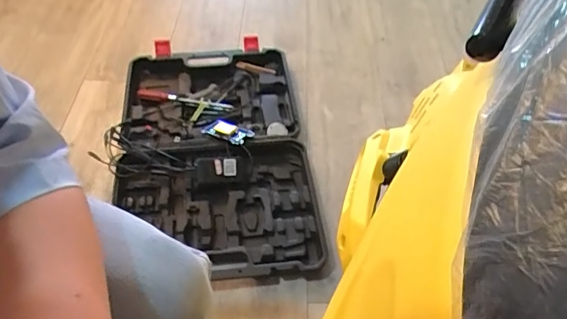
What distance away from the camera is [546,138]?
0.215 m

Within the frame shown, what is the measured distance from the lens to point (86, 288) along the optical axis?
0.271 meters

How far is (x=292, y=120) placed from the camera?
1086 millimetres

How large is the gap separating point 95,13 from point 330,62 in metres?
0.725

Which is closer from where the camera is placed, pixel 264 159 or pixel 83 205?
pixel 83 205

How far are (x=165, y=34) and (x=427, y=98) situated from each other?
2.626 feet

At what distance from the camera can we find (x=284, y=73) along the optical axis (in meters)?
1.159

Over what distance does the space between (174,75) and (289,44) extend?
300 mm

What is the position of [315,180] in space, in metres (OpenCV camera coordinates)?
(0.068, 0.045, 1.015)

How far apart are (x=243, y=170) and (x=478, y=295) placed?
2.642 ft

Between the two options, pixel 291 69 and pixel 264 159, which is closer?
pixel 264 159

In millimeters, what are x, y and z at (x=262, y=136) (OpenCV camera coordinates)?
(-46, -50, 1040)

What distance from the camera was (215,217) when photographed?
3.097 ft

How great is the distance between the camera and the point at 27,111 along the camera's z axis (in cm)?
32.8

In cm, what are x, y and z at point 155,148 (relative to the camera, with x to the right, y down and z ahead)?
(-27.5, -2.3, 101.0)

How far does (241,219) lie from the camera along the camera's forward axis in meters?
0.949

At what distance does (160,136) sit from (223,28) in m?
0.444

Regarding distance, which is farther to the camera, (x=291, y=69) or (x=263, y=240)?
(x=291, y=69)

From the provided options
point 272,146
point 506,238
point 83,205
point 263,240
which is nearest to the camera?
point 506,238

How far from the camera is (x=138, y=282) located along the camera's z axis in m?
0.336

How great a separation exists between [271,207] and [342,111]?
1.050 feet

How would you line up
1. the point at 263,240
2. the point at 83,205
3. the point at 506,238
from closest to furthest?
1. the point at 506,238
2. the point at 83,205
3. the point at 263,240

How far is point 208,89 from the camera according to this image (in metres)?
1.147
